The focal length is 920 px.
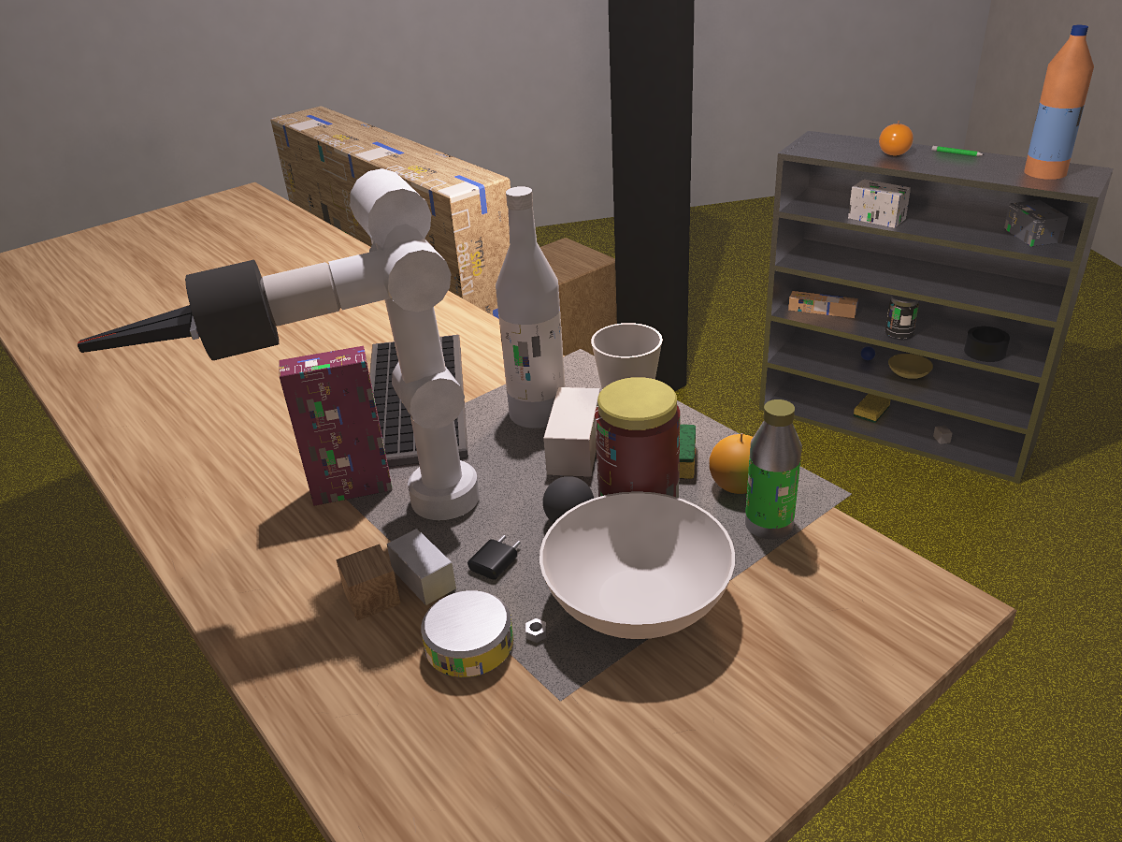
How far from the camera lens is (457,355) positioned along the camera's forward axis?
132.5 cm

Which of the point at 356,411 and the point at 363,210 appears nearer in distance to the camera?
the point at 363,210

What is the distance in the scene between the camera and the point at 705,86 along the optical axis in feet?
12.542

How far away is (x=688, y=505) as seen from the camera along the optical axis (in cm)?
94.6

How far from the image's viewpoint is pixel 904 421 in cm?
261.8

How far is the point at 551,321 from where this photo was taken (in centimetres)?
111.2

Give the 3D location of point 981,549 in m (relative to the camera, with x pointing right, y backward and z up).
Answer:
(0.999, -2.192, -0.306)

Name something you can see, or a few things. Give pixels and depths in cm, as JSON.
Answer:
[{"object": "bowl", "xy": [637, 563], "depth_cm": 95.8}, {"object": "plug", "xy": [493, 558], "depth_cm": 96.4}]

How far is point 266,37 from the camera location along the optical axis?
134.27 inches

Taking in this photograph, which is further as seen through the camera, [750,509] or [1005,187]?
[1005,187]

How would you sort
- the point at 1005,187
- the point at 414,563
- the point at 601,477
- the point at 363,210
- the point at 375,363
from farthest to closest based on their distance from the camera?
the point at 1005,187
the point at 375,363
the point at 601,477
the point at 414,563
the point at 363,210

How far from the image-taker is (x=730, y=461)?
1016 millimetres

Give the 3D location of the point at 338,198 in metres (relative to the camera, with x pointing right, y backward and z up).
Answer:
(-0.530, -2.202, 0.530)

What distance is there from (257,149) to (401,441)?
287.5 centimetres

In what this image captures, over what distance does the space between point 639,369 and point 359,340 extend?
0.481m

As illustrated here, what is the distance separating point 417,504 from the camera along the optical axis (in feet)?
3.405

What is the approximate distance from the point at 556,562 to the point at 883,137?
172.3 cm

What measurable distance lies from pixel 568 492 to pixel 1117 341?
8.723 ft
